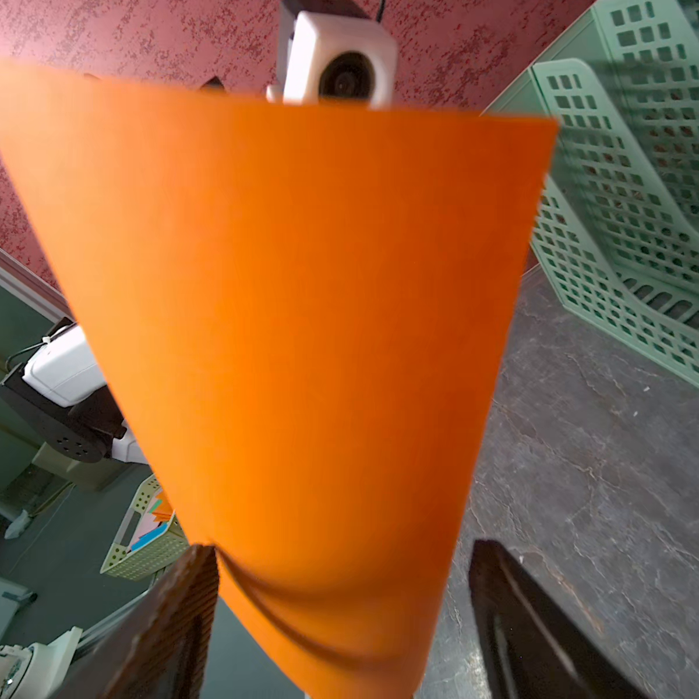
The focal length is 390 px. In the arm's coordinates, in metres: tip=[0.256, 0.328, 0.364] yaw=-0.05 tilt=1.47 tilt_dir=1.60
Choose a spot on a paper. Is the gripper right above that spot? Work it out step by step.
Paper: pixel (288, 256)
Where the gripper would land: (417, 621)
Offset right in the image ≈ 0.041 m, after correcting for the viewing angle (in raw pixels, the point is left of the landing spot)
Offset up in the image ≈ -0.001 m
Image right, in the arm's axes = (cos(yaw), sin(yaw)) = (cos(-0.05), sin(-0.05)) = (0.999, -0.050)
Image up, in the arm's axes = (-sin(yaw), cos(yaw)) = (0.050, 0.999)
Move = offset right * image right + offset up * image up = 0.041 * (0.999, -0.050) + (-0.001) * (0.050, 0.999) = (0.041, -0.003) m
Goal = tip + move = (0.256, 0.328) + (0.041, -0.003) = (0.297, 0.325) m
Distance to move = sqrt(0.041^2 + (-0.003)^2) = 0.041 m
Lined up (within 0.02 m)? 0.041 >= 0.02, so no
